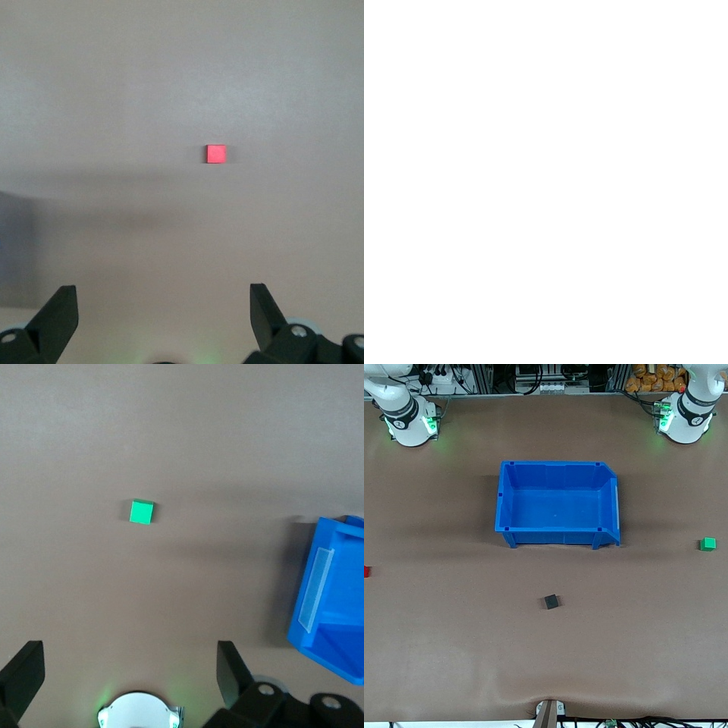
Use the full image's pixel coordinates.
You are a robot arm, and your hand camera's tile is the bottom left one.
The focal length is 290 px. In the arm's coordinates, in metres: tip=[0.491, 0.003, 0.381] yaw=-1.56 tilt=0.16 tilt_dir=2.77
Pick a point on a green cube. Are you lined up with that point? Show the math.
Green cube: at (142, 512)
Spot straight below the gripper: (156, 533)
Gap right in the image ~ -0.022 m
Gap up in the image ~ 0.042 m
Image right, in the arm's axes = (cos(yaw), sin(yaw)) = (cos(-1.56), sin(-1.56)) = (0.011, -1.000)
Image up, in the arm's axes = (-sin(yaw), cos(yaw)) = (1.000, 0.011)
Move = gap right * image right + gap up * image up = -0.022 * (0.011, -1.000) + 0.042 * (1.000, 0.011) = (0.042, 0.022) m
Target = tip + move = (0.491, 0.003) + (0.042, 0.022) = (0.533, 0.025) m
Distance to move = sqrt(0.042**2 + 0.022**2) = 0.047 m
Lined up (within 0.02 m)? 0.047 >= 0.02, so no
